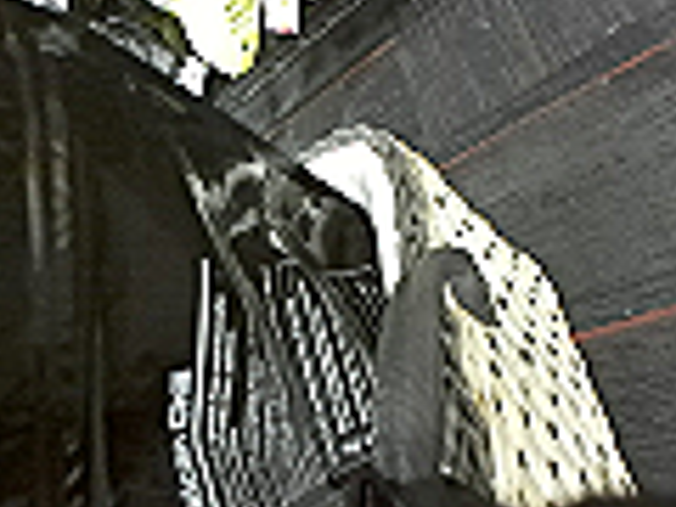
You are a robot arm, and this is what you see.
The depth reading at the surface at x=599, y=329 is 64 cm.
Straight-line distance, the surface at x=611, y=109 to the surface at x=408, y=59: 37 cm.
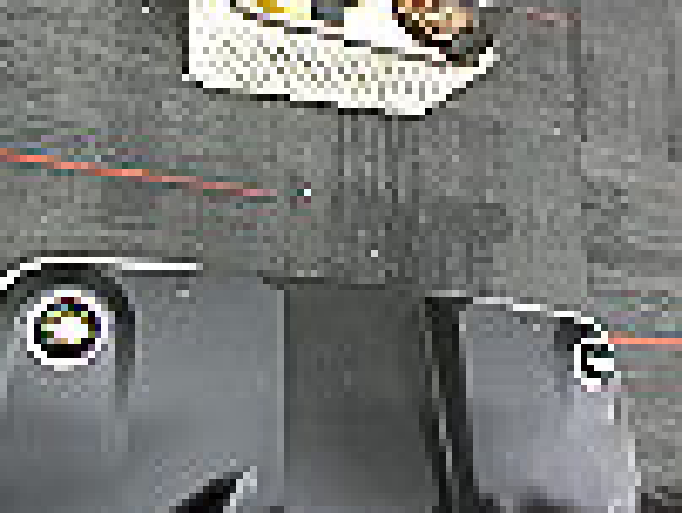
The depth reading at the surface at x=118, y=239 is 73 cm.
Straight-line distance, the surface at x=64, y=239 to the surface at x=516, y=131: 78 cm.
